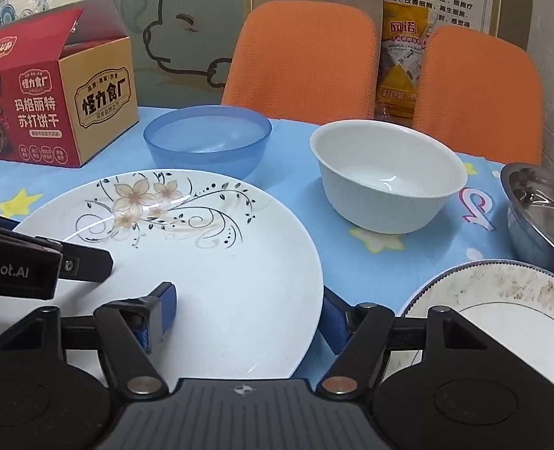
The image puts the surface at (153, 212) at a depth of 197 millimetres.
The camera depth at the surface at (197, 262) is 171 millimetres.
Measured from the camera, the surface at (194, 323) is 143 millimetres away.
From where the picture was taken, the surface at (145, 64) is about 1365 millimetres away.
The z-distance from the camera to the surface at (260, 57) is 738 millimetres.
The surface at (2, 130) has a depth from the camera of 263 millimetres.
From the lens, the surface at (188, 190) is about 200 millimetres away.
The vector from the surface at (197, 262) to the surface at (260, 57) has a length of 707 millimetres.
